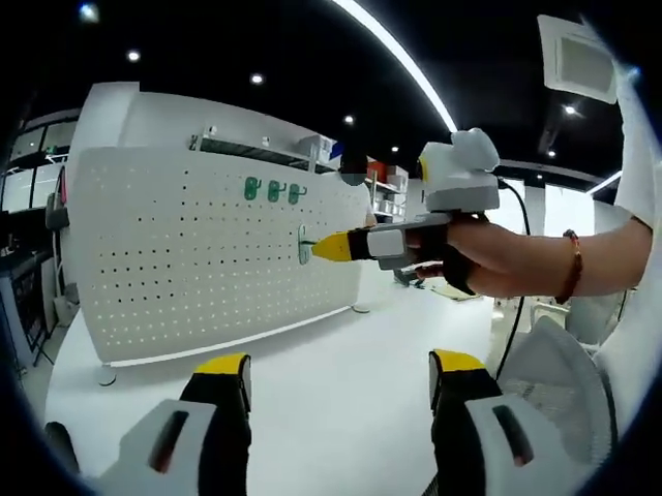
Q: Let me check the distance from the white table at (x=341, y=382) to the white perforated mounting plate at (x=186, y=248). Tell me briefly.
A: Around 348 mm, point to point.
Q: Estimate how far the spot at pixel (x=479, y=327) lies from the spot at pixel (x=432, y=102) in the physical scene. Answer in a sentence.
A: It's about 2605 mm.
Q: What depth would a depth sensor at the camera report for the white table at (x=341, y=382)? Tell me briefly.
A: 327 mm from the camera.
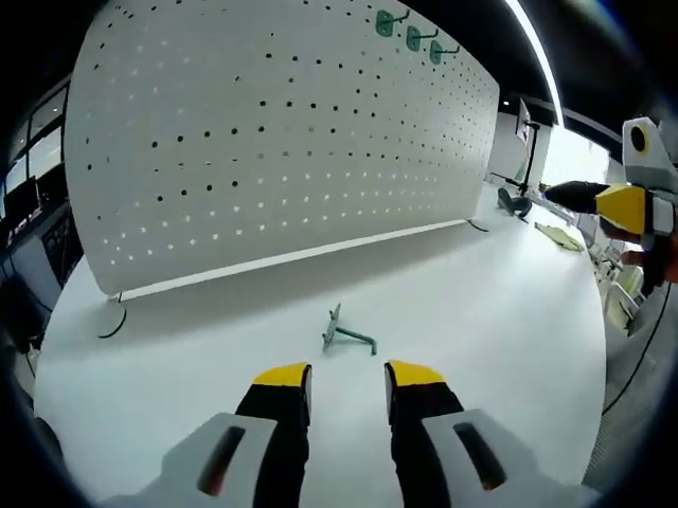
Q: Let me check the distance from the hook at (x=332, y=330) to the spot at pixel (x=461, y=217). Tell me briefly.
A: Around 436 mm, point to point.
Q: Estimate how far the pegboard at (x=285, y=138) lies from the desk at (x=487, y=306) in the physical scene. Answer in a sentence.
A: It's about 293 mm.
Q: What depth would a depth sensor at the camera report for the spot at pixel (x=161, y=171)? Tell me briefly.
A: 138 mm from the camera.
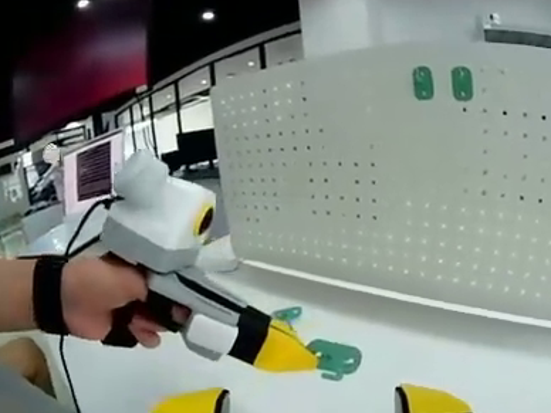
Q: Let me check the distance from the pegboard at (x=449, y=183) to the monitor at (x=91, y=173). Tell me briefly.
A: Around 925 mm, point to point.
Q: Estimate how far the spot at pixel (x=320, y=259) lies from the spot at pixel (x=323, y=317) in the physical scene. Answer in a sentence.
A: It's about 117 mm.
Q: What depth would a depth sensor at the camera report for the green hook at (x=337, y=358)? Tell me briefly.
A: 196 mm from the camera.
